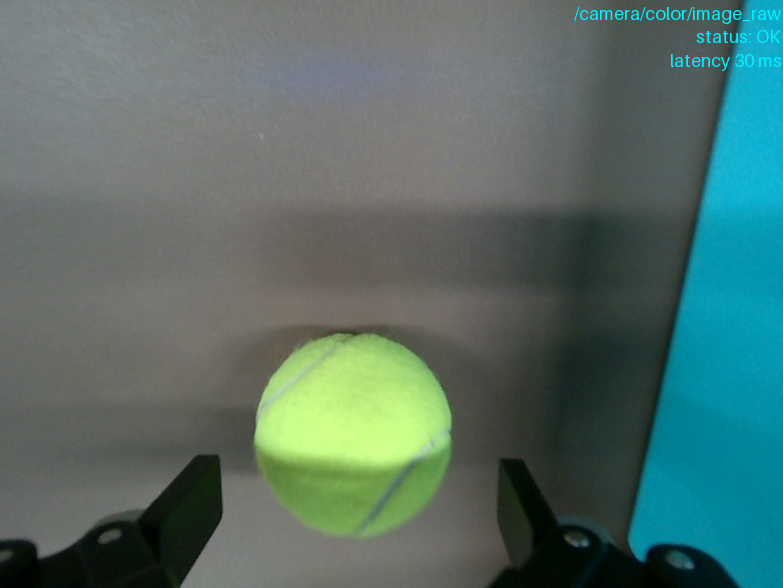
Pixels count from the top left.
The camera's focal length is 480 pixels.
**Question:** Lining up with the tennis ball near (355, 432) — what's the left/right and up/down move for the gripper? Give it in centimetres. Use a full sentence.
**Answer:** To center the tennis ball near (355, 432) on the tool axis, the gripper moves 0.1 centimetres to the left and 1.9 centimetres up.

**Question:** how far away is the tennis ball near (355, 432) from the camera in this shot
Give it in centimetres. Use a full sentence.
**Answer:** The z-distance from the camera to the tennis ball near (355, 432) is 14.8 centimetres.

